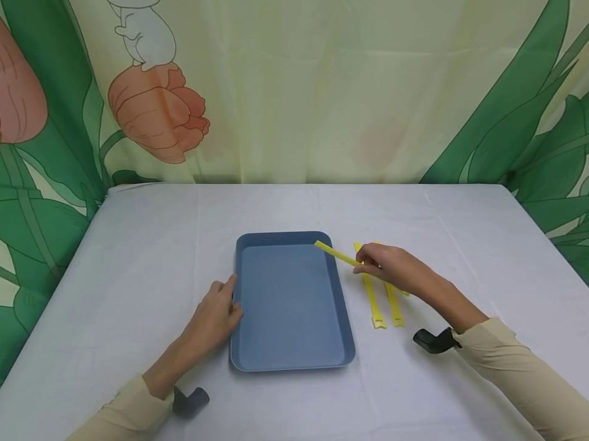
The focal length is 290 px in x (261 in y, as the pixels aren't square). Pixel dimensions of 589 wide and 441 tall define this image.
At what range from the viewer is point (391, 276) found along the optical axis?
447 millimetres

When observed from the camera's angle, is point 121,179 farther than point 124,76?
Yes

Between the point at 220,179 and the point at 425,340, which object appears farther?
the point at 220,179

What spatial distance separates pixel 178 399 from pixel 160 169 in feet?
1.899

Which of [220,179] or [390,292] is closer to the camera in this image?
[390,292]

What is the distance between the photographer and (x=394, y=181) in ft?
2.628

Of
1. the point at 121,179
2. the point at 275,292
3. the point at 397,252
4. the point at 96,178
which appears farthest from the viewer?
the point at 121,179

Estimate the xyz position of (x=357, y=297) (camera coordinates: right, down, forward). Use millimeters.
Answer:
(115, 157, 536)

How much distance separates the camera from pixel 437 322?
49.6cm

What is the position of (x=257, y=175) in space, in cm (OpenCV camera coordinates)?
(-9.5, -12.8, 73.2)

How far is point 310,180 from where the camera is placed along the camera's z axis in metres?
0.768

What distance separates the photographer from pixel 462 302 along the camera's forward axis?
40.6 cm

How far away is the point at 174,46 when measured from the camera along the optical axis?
507 mm

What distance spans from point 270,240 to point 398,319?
0.281 meters

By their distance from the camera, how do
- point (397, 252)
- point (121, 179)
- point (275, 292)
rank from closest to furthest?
point (397, 252) < point (275, 292) < point (121, 179)

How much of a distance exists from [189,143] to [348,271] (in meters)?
0.491

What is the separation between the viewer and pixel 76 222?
589 mm

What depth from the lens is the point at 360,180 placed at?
0.794 metres

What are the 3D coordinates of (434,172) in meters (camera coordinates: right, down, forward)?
(0.366, -0.141, 0.779)

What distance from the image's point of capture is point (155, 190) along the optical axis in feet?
2.304

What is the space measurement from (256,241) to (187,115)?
347 mm

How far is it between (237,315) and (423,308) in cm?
32.6

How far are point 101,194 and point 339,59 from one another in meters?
0.631
